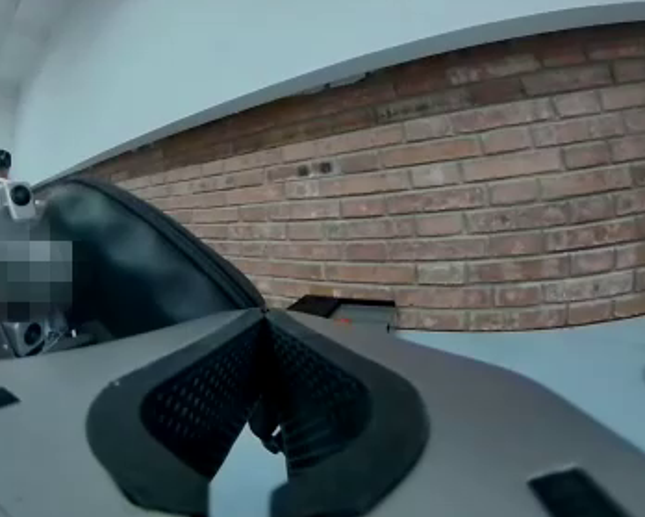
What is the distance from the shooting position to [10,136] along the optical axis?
1.783 metres

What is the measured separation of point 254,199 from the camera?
904 millimetres

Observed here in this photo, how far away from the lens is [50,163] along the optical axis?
1.381 m

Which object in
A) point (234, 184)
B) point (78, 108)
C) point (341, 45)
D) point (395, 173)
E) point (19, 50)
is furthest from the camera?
point (19, 50)

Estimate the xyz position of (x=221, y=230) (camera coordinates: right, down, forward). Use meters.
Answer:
(-0.370, -0.093, 0.991)

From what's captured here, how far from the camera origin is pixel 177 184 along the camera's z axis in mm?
1056

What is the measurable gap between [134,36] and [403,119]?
4.137 feet

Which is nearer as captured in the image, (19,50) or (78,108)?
(78,108)

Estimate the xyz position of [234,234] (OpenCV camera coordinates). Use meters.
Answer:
(-0.311, -0.078, 0.968)

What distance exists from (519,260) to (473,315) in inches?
6.84

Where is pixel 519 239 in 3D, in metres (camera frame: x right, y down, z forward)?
(0.470, -0.021, 0.631)

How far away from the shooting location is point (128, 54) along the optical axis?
0.864 meters

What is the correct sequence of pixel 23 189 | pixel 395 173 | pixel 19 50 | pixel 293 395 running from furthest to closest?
pixel 19 50, pixel 395 173, pixel 23 189, pixel 293 395

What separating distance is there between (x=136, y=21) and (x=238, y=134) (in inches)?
33.75

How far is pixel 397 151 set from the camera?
2.278ft

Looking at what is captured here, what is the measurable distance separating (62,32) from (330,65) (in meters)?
2.500

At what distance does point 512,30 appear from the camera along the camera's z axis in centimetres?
46.1

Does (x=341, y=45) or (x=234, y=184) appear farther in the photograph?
(x=234, y=184)

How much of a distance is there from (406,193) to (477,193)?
17.2 centimetres

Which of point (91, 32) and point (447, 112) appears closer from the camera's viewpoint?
point (447, 112)

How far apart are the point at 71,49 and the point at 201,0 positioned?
57.69 inches

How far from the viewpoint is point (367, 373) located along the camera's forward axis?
82mm

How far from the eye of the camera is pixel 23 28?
1101 millimetres
